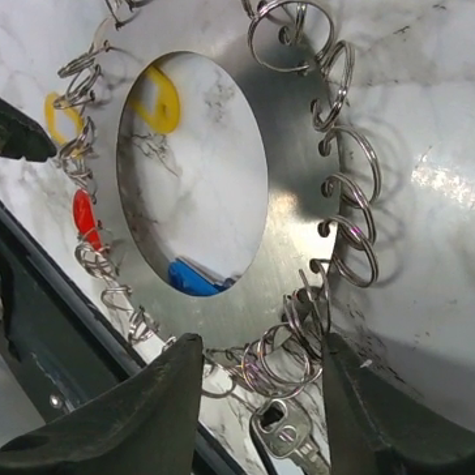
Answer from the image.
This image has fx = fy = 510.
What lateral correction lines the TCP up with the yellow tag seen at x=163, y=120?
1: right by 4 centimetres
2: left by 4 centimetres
2
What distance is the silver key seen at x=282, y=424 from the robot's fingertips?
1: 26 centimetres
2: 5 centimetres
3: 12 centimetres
2
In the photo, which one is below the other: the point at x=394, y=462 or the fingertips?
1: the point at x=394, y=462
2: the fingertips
1
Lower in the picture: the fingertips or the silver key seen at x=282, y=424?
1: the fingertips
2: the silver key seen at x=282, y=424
2
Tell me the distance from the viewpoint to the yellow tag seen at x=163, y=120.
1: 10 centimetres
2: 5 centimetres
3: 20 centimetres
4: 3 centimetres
3
